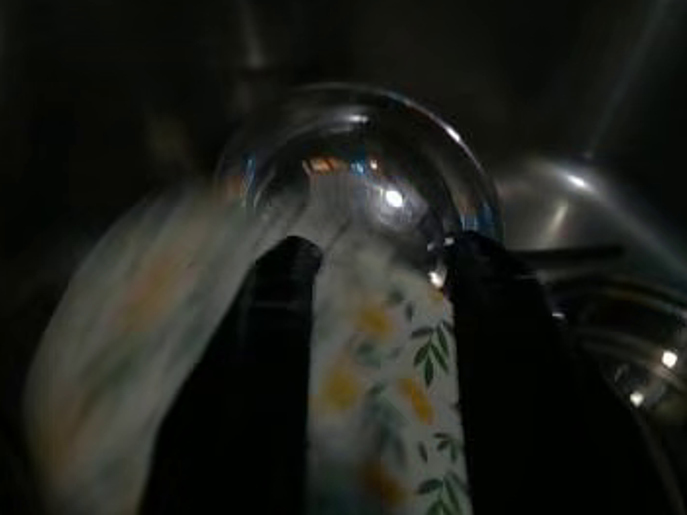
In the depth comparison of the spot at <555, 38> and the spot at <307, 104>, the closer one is the spot at <307, 104>.
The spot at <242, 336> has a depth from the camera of 8.5 cm.
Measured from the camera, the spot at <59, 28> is 33.9 cm away.
